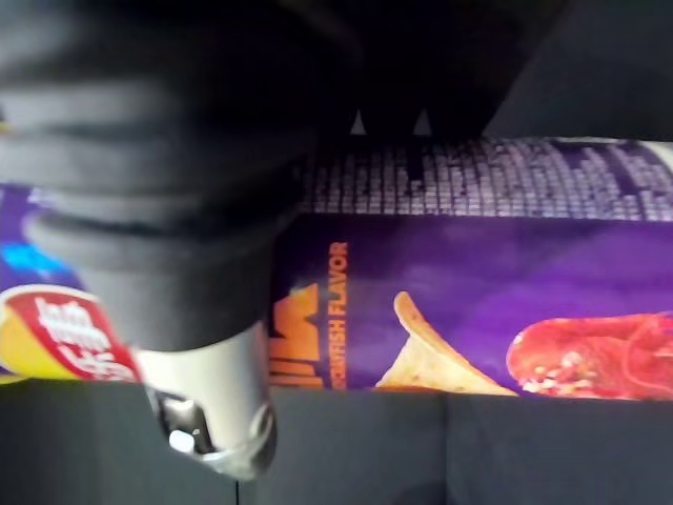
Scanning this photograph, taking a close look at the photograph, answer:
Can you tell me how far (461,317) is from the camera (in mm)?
72

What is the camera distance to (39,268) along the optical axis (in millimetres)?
72

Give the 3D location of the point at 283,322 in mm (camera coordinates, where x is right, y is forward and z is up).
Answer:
(-11, 75, -14)

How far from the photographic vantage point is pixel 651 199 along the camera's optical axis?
2.77 inches

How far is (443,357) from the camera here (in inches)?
2.99

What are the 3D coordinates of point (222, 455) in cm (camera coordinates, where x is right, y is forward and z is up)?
(-2.4, 7.4, -4.4)

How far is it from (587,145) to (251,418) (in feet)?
0.35

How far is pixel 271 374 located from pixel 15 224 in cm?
6.7

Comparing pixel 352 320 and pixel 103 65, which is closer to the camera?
pixel 103 65

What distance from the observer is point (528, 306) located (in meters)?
0.07

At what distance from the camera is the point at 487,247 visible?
0.07 m

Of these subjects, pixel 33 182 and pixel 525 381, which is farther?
pixel 525 381

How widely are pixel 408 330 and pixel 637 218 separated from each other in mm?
55

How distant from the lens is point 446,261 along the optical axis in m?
0.07

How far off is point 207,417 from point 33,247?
0.177 feet

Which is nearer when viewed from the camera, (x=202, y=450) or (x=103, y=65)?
(x=103, y=65)

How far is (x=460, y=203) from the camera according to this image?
7.2cm

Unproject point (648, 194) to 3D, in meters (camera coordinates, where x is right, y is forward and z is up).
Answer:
(0.072, 0.071, 0.016)

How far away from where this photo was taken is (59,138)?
0.143 feet

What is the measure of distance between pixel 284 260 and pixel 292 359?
26 millimetres

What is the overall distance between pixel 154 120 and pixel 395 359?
0.07 meters
